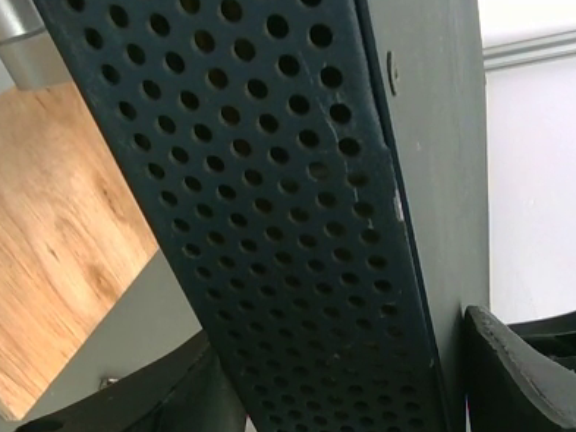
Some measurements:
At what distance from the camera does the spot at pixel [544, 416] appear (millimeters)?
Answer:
74 mm.
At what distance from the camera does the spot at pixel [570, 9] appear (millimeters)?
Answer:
823 mm.
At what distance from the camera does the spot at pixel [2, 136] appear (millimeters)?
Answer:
392 mm.
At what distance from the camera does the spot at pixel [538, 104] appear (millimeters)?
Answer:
876 mm.
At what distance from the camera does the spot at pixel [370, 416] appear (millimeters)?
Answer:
109 mm.
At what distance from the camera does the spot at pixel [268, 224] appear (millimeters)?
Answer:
88 mm.
